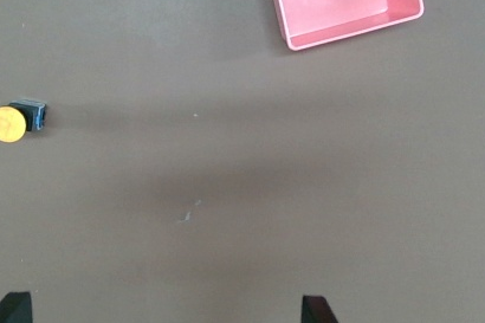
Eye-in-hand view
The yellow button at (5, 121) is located 389 mm from the end effector's fingertips.
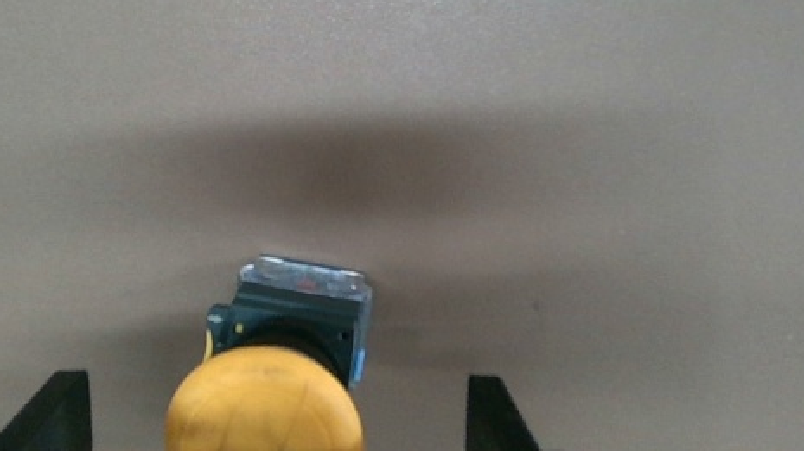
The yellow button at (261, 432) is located 38 mm from the end effector's fingertips.
